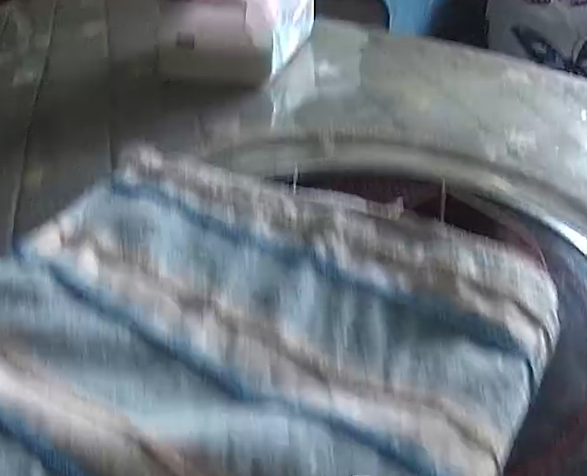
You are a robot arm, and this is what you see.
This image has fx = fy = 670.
<question>Depth to point x=154, y=131, please.
a) 41 centimetres b) 76 centimetres</question>
<answer>a</answer>
<question>what depth is point x=465, y=28 at
a) 82 centimetres b) 252 centimetres c) 144 centimetres</question>
<answer>c</answer>
<question>What depth would a depth sensor at the camera report for point x=369, y=187?
a) 36 centimetres b) 64 centimetres c) 117 centimetres</question>
<answer>a</answer>
